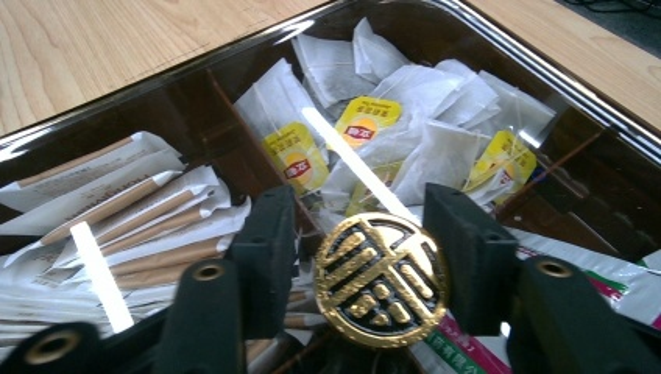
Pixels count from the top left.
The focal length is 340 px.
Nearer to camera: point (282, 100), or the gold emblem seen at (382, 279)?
The gold emblem seen at (382, 279)

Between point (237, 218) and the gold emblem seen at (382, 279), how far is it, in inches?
Around 3.2 inches

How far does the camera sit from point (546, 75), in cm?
Around 15.1 centimetres

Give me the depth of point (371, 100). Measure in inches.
Around 6.2 inches

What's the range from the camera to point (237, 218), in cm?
Around 13.7 centimetres

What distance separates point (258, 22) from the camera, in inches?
Around 10.3 inches

